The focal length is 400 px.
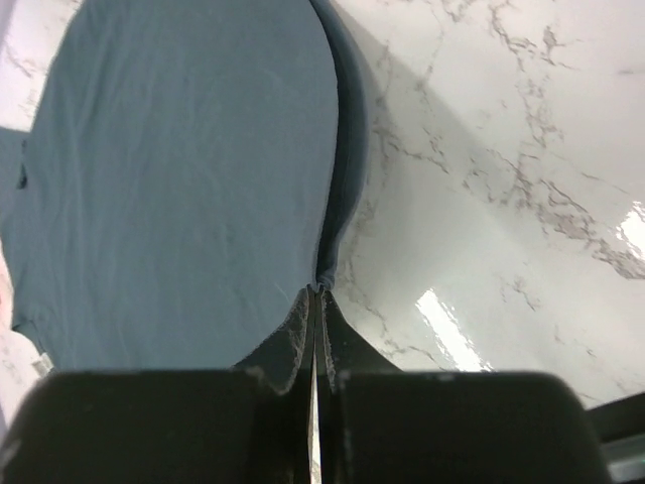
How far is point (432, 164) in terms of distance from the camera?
9.41 inches

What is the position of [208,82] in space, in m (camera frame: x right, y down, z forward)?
(-0.096, -0.137, 0.335)

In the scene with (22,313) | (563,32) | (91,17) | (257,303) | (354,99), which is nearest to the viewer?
(563,32)

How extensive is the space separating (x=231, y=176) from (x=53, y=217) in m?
0.34

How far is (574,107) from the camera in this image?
19.7 cm

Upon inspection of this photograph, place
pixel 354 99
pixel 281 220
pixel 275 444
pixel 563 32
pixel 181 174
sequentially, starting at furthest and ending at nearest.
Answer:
pixel 181 174 → pixel 281 220 → pixel 354 99 → pixel 563 32 → pixel 275 444

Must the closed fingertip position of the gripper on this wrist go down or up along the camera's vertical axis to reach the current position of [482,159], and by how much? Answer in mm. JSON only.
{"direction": "up", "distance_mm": 68}

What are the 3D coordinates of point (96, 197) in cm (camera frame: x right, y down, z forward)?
(-26.1, -5.3, 45.5)

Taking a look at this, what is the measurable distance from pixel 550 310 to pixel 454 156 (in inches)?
3.96

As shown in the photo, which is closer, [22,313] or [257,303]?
[257,303]

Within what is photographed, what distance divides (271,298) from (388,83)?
0.596 feet

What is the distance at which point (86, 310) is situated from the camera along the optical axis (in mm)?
492

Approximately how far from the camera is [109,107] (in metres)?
0.42

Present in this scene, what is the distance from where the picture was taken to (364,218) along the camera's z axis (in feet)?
0.88

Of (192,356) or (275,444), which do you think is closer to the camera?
(275,444)

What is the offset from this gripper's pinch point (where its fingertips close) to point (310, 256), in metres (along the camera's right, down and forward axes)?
(-0.005, -0.011, 0.143)

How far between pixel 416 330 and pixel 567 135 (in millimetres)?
140

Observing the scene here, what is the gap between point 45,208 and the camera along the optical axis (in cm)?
52.9

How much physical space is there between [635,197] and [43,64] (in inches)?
24.55

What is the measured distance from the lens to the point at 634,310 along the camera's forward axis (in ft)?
0.63

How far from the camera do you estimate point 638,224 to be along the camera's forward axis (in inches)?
7.40

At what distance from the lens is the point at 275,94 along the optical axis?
0.972ft

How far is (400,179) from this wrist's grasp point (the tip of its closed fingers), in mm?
130

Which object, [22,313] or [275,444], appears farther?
[22,313]

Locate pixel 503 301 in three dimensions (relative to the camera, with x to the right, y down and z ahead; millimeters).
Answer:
(105, 34, 225)

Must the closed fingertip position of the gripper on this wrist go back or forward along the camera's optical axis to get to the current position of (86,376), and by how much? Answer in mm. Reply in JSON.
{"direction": "back", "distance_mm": 115}

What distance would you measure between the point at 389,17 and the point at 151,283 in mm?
330
